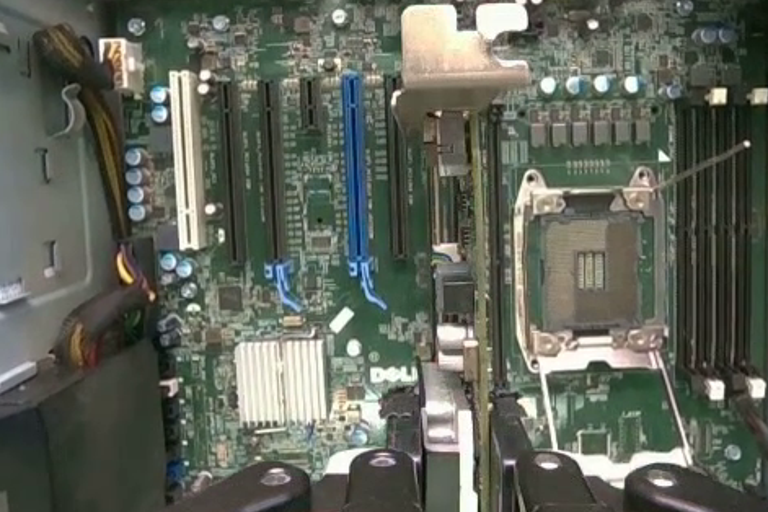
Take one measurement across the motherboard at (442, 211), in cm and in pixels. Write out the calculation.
True size ≈ 31.6 cm
Edges: (130, 212), (764, 210)
Size in pixels = √((764 − 130)² + (212 − 210)²) = 634 px
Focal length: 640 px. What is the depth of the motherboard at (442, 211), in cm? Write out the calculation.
Depth = focal length × true size / size in pixels = 640 × 31.6 / 634 = 31.9 cm
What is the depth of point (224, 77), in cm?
31.6
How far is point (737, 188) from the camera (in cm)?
31.9
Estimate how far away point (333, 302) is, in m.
0.324
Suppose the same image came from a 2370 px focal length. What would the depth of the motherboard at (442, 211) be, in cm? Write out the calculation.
Depth = focal length × true size / size in pixels = 2370 × 31.6 / 634 = 118.1 cm
